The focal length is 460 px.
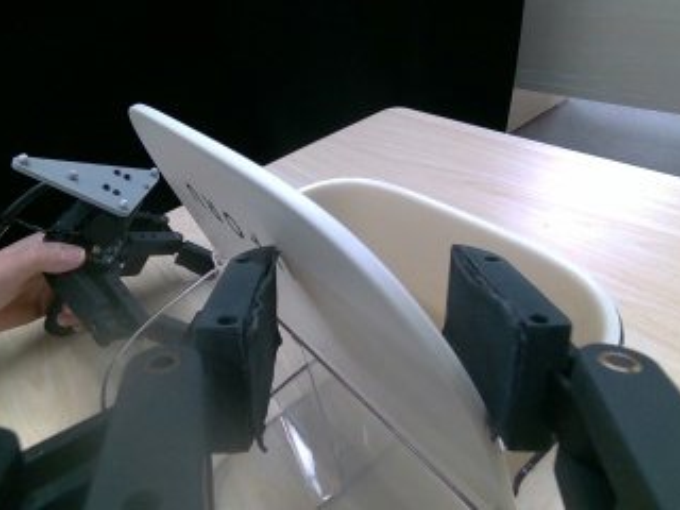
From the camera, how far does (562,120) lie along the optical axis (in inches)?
71.89

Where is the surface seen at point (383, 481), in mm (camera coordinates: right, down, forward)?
(24, 123, 252)

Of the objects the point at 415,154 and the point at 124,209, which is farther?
the point at 415,154

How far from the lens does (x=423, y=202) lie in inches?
8.23

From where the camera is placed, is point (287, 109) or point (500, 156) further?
point (287, 109)

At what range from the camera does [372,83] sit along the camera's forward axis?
3.712 feet

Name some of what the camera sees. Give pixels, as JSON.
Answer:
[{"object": "lid", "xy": [300, 245]}]

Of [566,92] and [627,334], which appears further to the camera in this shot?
[566,92]

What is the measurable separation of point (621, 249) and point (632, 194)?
0.288 feet

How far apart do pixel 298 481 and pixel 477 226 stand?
0.174 metres

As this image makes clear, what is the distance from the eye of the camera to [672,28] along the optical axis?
4.532 ft

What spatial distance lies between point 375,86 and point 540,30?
932mm

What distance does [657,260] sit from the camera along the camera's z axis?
353 millimetres

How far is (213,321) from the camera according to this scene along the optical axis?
0.073 metres

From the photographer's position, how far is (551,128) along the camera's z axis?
5.917ft

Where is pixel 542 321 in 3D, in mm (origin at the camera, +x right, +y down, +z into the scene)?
(32, 11, 74)

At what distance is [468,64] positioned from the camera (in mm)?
1342

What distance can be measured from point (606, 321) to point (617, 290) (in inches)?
8.95
